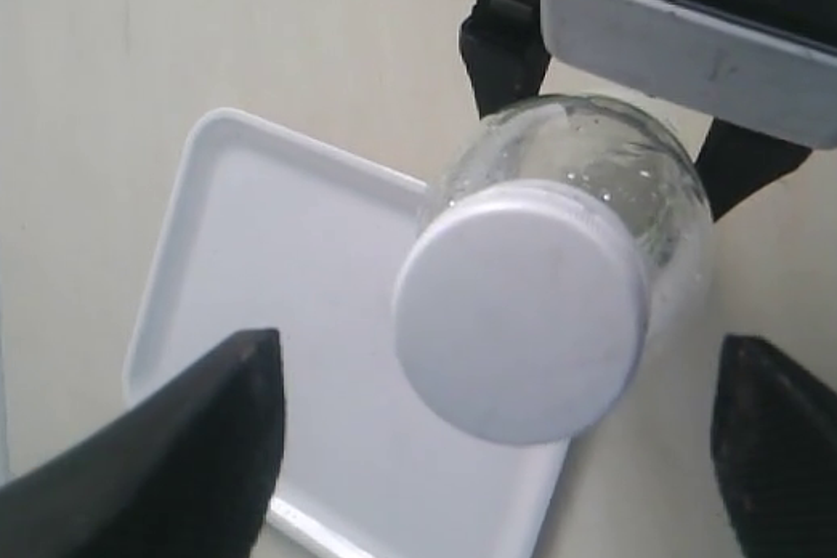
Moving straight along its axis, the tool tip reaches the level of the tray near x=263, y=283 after 0.278 meters.
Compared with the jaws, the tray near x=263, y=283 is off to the left.
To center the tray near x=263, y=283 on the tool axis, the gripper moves 0.128 meters left and 0.129 meters down.
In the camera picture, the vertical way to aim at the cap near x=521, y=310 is up.
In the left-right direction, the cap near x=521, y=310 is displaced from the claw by 0.002 meters right.
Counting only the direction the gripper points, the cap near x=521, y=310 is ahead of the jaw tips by 0.005 meters.
